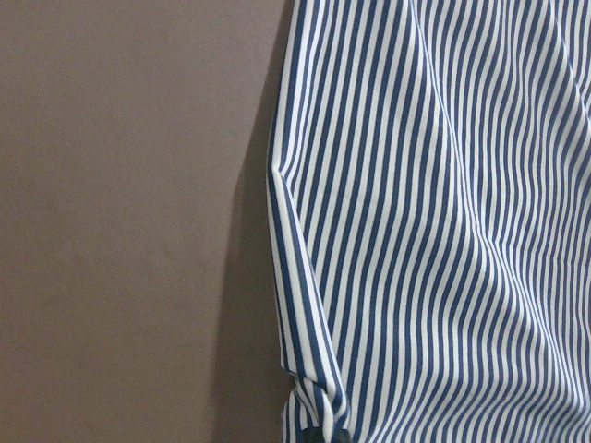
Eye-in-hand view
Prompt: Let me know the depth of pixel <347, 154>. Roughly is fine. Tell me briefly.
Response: 20 cm from the camera.

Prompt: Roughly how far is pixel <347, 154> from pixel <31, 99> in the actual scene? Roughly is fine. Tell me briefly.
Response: Around 13 cm.

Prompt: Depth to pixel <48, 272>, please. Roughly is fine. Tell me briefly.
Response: Its depth is about 15 cm.

